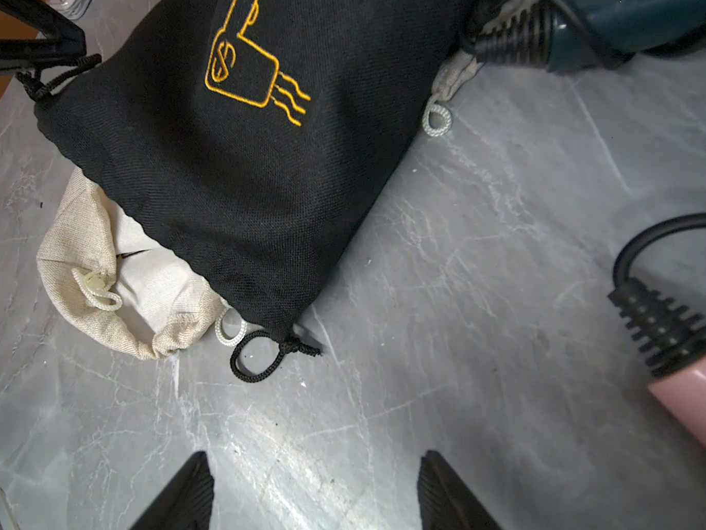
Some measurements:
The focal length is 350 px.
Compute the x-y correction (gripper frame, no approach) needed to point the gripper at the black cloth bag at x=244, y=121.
1.3 inches left, 2.9 inches up.

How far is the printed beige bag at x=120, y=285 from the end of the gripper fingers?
8.6 inches.

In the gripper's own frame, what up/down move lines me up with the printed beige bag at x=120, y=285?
1.4 inches down.

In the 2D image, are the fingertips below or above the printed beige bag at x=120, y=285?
Below.

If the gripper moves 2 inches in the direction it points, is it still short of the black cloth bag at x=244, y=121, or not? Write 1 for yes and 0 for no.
1

